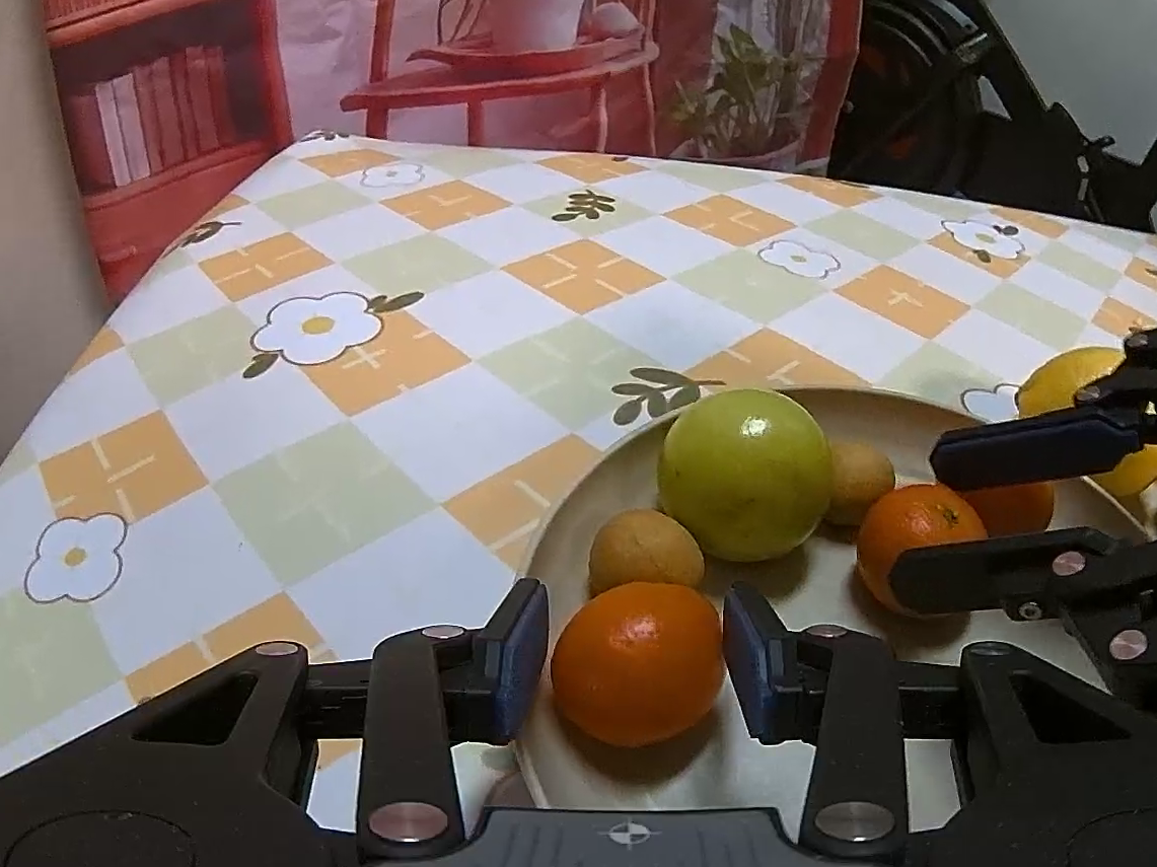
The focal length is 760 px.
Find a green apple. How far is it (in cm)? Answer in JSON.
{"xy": [742, 474], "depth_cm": 18.9}
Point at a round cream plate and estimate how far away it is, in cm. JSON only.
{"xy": [565, 535], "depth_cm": 19.5}
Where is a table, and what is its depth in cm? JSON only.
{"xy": [463, 302], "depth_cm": 32.4}
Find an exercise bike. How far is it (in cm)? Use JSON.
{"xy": [991, 46], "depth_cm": 115.4}
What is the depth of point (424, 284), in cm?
33.3
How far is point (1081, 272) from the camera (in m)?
0.426
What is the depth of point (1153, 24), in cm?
108.0
